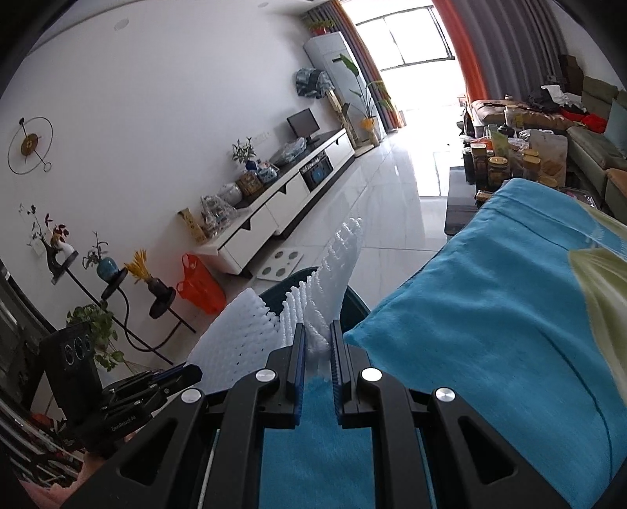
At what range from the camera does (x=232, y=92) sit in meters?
1.644

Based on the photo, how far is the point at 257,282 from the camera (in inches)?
63.35

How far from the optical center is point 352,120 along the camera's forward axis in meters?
2.627

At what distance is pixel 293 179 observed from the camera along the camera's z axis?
186.0 centimetres

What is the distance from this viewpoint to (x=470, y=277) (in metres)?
0.165

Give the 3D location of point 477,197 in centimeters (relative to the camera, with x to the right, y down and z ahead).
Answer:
(55.9, -25.4, 66.8)

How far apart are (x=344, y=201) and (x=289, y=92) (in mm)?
1513

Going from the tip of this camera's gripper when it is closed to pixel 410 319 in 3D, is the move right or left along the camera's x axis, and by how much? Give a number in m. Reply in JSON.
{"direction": "right", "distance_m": 0.068}

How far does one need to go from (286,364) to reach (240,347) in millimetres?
111

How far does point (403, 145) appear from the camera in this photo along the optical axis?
243.2 centimetres

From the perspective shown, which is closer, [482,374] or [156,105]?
[482,374]

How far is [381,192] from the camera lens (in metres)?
1.828

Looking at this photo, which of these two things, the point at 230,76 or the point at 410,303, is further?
the point at 230,76

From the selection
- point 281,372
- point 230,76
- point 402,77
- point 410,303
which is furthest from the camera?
point 402,77

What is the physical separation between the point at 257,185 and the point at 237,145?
0.429 metres

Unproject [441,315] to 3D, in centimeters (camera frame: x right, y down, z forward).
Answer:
(9.1, 3.2, 15.5)

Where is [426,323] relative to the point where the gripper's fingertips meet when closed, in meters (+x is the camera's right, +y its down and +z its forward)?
(0.078, 0.001, 0.027)

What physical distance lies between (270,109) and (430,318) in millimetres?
2534

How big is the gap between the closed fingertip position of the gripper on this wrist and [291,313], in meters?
0.024

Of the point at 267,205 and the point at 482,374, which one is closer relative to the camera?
the point at 482,374

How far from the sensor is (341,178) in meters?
2.349

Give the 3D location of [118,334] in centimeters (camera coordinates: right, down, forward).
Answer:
(-128.6, 41.3, 114.1)

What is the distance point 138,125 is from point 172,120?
0.275m

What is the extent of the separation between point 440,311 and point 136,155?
1.876 meters

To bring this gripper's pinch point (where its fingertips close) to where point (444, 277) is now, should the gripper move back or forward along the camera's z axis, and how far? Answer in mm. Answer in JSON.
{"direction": "forward", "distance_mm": 46}

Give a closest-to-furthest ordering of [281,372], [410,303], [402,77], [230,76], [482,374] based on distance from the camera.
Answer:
[281,372]
[482,374]
[410,303]
[230,76]
[402,77]

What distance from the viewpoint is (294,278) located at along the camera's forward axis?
1.165ft
